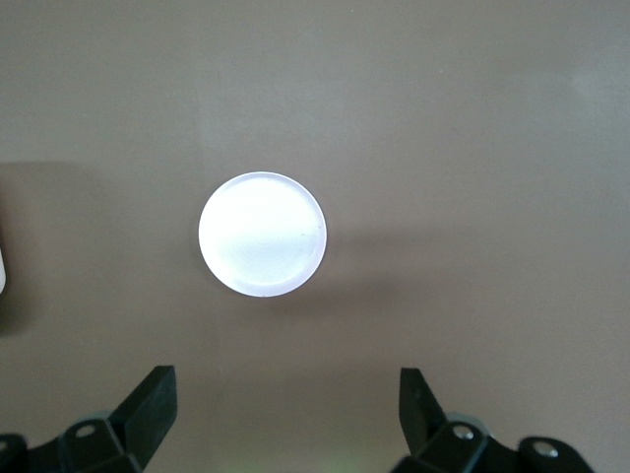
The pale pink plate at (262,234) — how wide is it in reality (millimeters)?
187 millimeters
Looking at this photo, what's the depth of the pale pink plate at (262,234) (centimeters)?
57.0 centimeters
